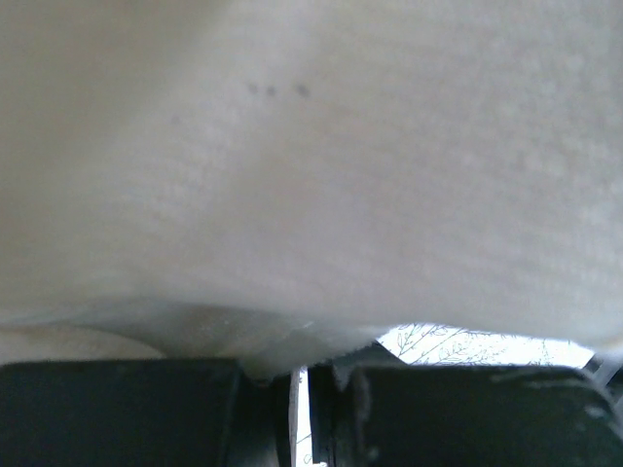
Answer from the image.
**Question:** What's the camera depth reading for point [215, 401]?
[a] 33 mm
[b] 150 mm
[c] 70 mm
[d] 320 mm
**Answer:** [a] 33 mm

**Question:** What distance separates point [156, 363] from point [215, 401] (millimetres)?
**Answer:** 6 mm.

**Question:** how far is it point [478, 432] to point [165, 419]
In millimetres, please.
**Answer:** 23 mm.

